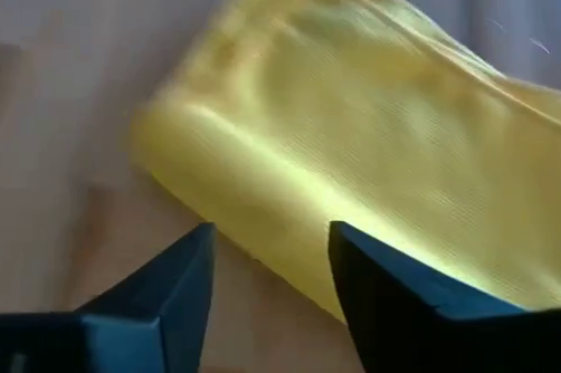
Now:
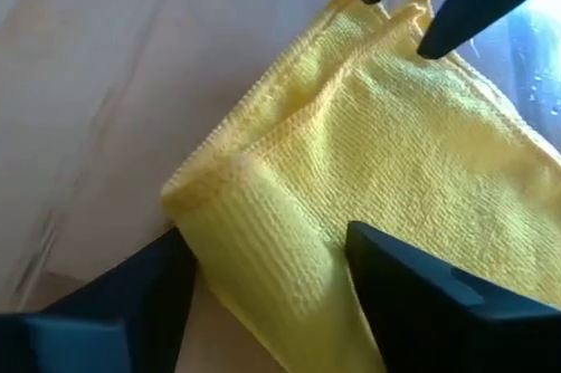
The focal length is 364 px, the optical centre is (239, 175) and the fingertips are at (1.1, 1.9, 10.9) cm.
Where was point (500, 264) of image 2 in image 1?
[407, 158]
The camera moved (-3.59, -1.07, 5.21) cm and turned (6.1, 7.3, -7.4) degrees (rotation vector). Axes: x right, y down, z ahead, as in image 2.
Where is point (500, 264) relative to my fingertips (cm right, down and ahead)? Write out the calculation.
Match in image 1: (407, 158)
Lens distortion: small
Without the rotation = (407, 158) rotated by (-6.1, -7.3, 7.4) degrees = (352, 215)
Disparity in x = 352 − 500 = -148 px
Pixels from centre = 352 − 239 = 113 px
Depth = (focal length × move right − pixels from centre × move ahead) / disparity = (364 × (-3.59) − 113 × 5.21) / (-148) = (-1306.76 − 588.73) / (-148) = -1895.49 / (-148) = 12.8 cm
Right of the camera = (x − centre x) × depth / focal length = (500 − 239) × 12.8 / 364 = 9.2 cm
Down from the camera = (y − centre y) × depth / focal length = (264 − 175) × 12.8 / 364 = 3.1 cm
From the fingertips = (right, down, depth) − fingertips = (9.2, 3.1, 12.8) − (1.1, 1.9, 10.9) = (8.1, 1.2, 1.9) cm
Would closing now pinch that exact spot? no
